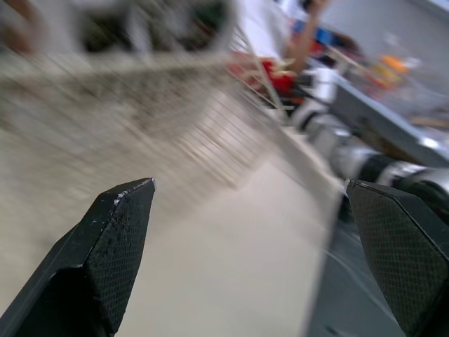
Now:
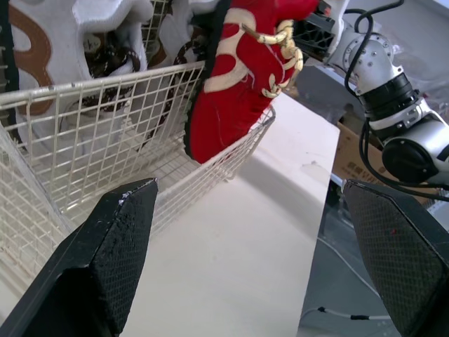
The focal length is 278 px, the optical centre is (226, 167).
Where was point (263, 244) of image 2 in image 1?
[266, 253]
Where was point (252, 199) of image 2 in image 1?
[257, 204]
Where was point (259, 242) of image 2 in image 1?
[262, 251]
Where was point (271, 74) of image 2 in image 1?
moved
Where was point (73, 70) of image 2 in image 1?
moved
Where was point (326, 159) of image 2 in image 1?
hidden
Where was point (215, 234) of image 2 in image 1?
[214, 239]
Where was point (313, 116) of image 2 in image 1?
hidden
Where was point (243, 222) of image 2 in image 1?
[245, 228]
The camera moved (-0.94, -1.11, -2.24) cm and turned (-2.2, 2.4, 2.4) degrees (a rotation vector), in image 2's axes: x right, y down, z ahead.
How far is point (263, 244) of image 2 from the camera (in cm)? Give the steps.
Match in image 1: (266, 253)
Lens distortion: small
With the camera's turn undone = (266, 253) rotated by (2.2, -2.4, -2.4) degrees = (257, 240)
Shift in x = 257 - 263 = -6 px, too small to triangulate
Estimated depth ≈ 32.5 cm
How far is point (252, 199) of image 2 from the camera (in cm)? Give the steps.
Match in image 1: (257, 204)
Lens distortion: small
With the camera's turn undone = (257, 204) rotated by (2.2, -2.4, -2.4) degrees = (246, 192)
Shift in y = 192 - 199 = -7 px, too small to triangulate
Estimated depth ≈ 37.6 cm
